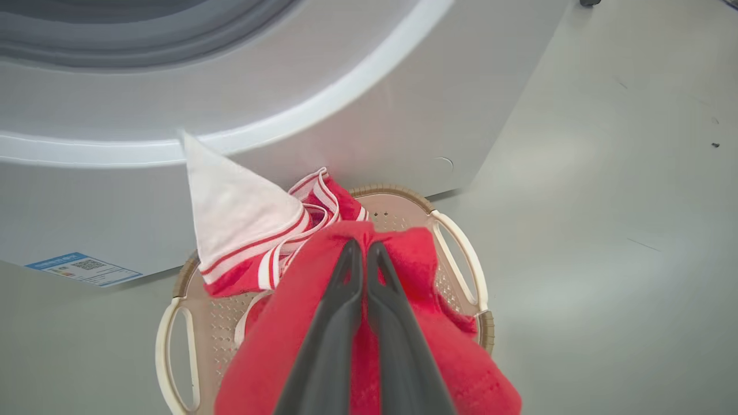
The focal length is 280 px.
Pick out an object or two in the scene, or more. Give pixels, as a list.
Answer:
- clothes (403, 253)
- basket (461, 248)

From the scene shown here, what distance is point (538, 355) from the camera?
1.446 ft

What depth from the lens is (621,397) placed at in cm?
43.7

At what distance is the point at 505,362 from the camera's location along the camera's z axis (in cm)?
42.4

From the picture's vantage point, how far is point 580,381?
0.44 meters

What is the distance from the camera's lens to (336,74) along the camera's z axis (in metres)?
0.23
